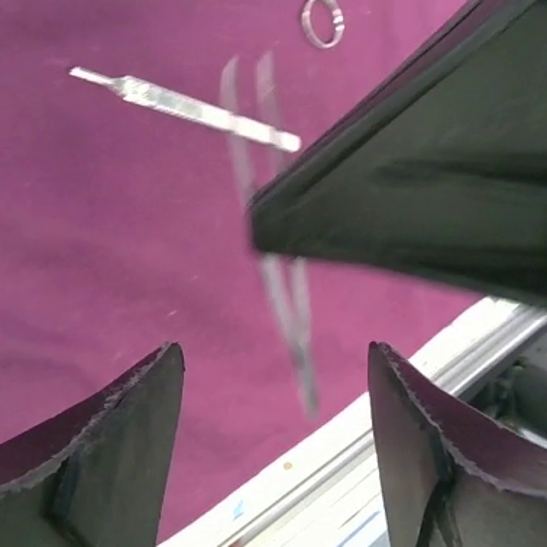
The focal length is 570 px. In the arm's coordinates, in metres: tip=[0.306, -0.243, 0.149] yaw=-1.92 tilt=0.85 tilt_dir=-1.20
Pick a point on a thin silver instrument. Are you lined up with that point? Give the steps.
Thin silver instrument: at (142, 93)
Where the gripper would land if lowered vertically: (84, 237)
Gap right in the picture ≈ 0.033 m
Gap up in the picture ≈ 0.060 m
Picture right, in the arm's axes = (cos(yaw), sin(yaw)) = (cos(-1.92), sin(-1.92)) = (-0.342, -0.940)
Picture up, in the arm's axes = (-sin(yaw), cos(yaw)) = (0.940, -0.342)
Move = gap right × picture right + gap up × picture up = 0.033 × (-0.342, -0.940) + 0.060 × (0.940, -0.342) = (0.045, -0.052) m
Goal = tip + move = (0.306, -0.243) + (0.045, -0.052) = (0.351, -0.295) m
Length of the move = √(0.045² + (-0.052)²) = 0.069 m
Lined up (within 0.02 m)? 0.069 ≥ 0.02, so no
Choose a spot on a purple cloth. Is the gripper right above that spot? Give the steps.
Purple cloth: at (39, 229)
Where the gripper would land if lowered vertically: (84, 237)
Gap right in the picture ≈ -0.018 m
Gap up in the picture ≈ 0.007 m
Picture right, in the arm's axes = (cos(yaw), sin(yaw)) = (cos(-1.92), sin(-1.92)) = (-0.342, -0.940)
Picture up, in the arm's axes = (-sin(yaw), cos(yaw)) = (0.940, -0.342)
Move = gap right × picture right + gap up × picture up = -0.018 × (-0.342, -0.940) + 0.007 × (0.940, -0.342) = (0.013, 0.015) m
Goal = tip + move = (0.306, -0.243) + (0.013, 0.015) = (0.319, -0.228) m
Length of the move = √(0.013² + 0.015²) = 0.01985 m
Lined up (within 0.02 m)? 0.01985 < 0.02, so yes
